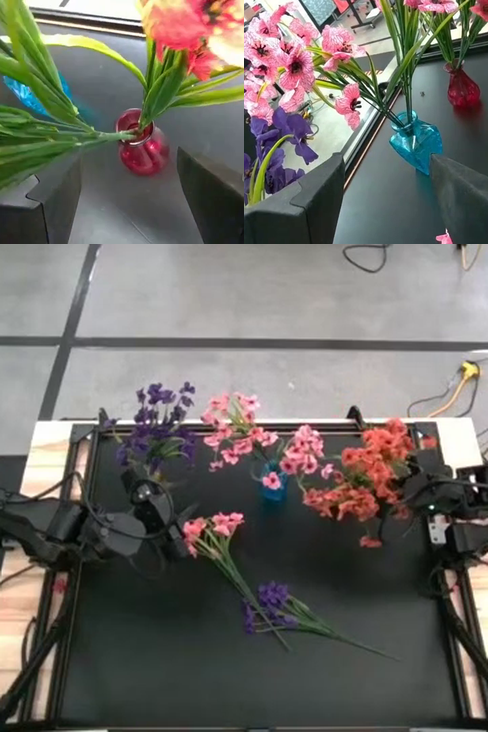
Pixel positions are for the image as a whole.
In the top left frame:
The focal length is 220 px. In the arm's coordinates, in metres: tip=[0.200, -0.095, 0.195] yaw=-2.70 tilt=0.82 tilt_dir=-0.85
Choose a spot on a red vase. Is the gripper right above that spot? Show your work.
Red vase: pixel (141, 150)
Spot straight below the gripper: (168, 195)
Error right in the image ≈ -0.023 m
Error up in the image ≈ 0.045 m
Image right, in the arm's axes = (cos(yaw), sin(yaw)) = (cos(-2.70), sin(-2.70)) = (-0.904, -0.427)
Image up, in the arm's axes = (-sin(yaw), cos(yaw)) = (0.427, -0.904)
Move = error right × image right + error up × image up = -0.023 × (-0.904, -0.427) + 0.045 × (0.427, -0.904) = (0.040, -0.031) m
New position = tip + move = (0.200, -0.095) + (0.040, -0.031) = (0.240, -0.126) m
Length of the move = √(0.040² + (-0.031)²) = 0.051 m
Lined up (within 0.02 m)? 0.051 ≥ 0.02, so no
